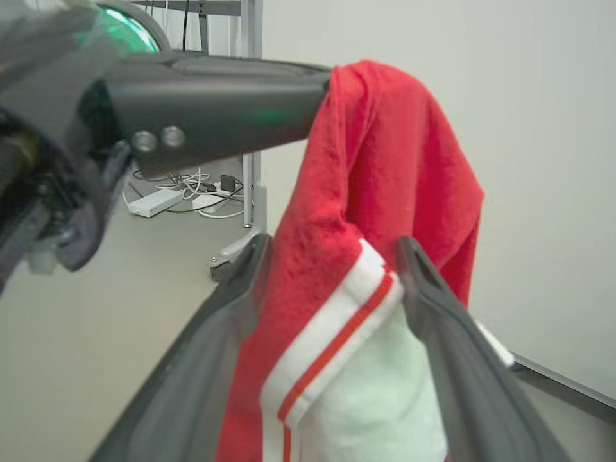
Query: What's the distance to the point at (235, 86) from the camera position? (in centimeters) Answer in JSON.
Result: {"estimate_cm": 7.7}
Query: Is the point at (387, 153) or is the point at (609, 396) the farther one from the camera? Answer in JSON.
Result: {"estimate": "point at (609, 396)"}
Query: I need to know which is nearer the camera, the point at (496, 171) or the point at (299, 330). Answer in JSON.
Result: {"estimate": "point at (299, 330)"}
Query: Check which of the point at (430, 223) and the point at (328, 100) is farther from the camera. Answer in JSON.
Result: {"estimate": "point at (430, 223)"}
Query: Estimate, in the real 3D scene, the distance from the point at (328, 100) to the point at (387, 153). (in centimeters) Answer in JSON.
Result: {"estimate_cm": 2.5}
